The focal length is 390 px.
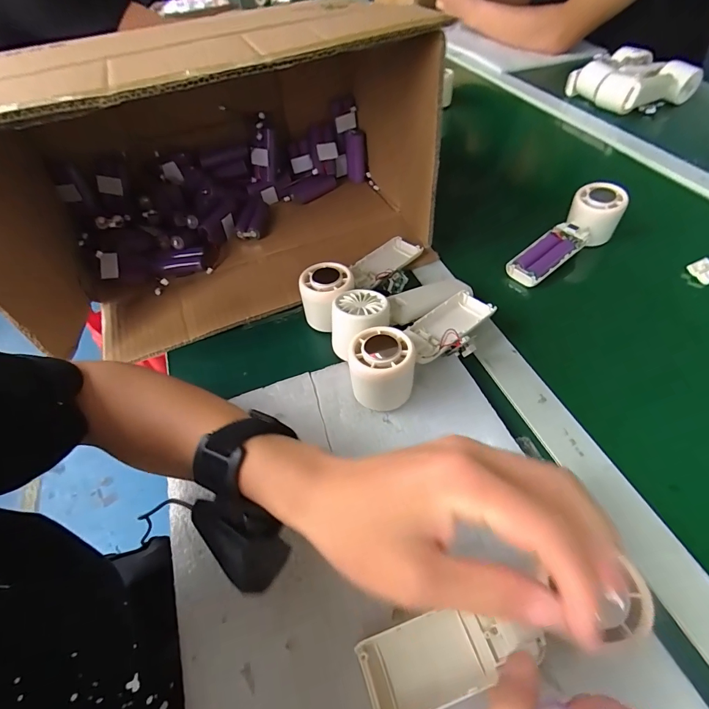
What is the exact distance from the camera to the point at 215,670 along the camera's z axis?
24.2 cm

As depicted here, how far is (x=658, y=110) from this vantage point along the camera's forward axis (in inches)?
27.87

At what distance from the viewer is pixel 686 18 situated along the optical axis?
0.87 meters

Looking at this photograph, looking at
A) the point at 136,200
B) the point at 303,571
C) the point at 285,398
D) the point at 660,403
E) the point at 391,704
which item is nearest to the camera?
the point at 391,704

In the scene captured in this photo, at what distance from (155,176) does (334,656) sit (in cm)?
55.0

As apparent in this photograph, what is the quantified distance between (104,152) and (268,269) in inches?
10.22

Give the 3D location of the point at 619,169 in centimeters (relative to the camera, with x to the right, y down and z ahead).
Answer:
(49.7, -34.7, 72.3)

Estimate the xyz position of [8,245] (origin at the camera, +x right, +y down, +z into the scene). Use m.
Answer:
(-0.467, -0.147, 0.520)

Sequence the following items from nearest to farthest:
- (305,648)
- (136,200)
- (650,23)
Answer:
(305,648), (136,200), (650,23)

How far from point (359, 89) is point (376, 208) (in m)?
0.15

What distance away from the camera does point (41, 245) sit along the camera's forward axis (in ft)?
1.73

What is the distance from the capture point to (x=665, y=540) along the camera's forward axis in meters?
0.28

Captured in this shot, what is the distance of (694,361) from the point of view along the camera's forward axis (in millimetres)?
418

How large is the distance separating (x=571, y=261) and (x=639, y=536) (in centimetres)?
33.8

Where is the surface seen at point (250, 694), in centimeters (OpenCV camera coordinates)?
(-6.3, 20.5, 23.3)

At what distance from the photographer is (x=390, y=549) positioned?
0.15m

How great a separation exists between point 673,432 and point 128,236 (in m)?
0.67

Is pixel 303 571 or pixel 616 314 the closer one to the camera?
pixel 303 571

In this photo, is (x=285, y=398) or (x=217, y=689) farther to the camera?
(x=285, y=398)

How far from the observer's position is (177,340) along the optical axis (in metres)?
0.42

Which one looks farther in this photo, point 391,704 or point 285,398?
point 285,398

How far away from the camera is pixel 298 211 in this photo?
0.56 meters

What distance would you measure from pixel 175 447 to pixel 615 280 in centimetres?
50.9
